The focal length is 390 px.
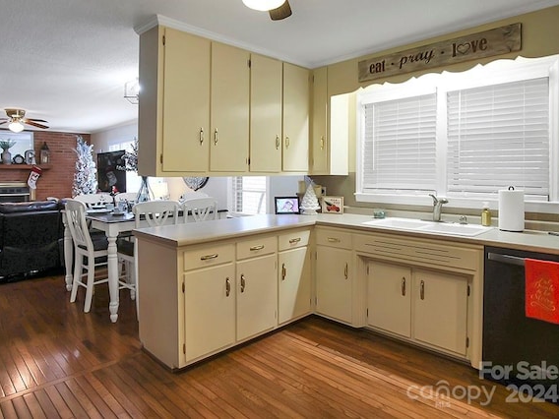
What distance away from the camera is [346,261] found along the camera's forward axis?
3.15 m

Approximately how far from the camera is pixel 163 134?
264 cm

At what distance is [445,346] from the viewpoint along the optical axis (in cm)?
268

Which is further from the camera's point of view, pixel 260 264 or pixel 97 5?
pixel 260 264

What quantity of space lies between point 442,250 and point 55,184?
360 inches

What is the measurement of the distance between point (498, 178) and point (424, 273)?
3.10 ft

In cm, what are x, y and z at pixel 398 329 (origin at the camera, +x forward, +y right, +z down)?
(292, 89, 90)

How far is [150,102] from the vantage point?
8.74 feet

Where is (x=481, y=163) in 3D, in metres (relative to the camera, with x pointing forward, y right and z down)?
(3.04, 1.56, -0.35)

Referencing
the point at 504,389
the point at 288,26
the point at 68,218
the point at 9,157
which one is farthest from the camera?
the point at 9,157

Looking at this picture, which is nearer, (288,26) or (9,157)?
(288,26)

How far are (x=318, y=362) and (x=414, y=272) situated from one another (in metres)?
0.94

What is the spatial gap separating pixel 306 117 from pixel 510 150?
1765 millimetres

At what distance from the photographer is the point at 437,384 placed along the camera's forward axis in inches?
94.9

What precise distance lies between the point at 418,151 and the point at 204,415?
104 inches

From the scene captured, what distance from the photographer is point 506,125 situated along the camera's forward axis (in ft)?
9.50

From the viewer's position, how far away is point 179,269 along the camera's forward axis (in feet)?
7.87

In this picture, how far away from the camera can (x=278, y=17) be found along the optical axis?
2.01 meters

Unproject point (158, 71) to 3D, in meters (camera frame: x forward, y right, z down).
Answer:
(2.60, -0.82, -0.94)

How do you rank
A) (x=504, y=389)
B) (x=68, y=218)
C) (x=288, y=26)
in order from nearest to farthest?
(x=504, y=389)
(x=288, y=26)
(x=68, y=218)

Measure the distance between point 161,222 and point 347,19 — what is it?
2329 millimetres

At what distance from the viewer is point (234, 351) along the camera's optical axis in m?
2.79

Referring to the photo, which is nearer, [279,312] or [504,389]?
[504,389]
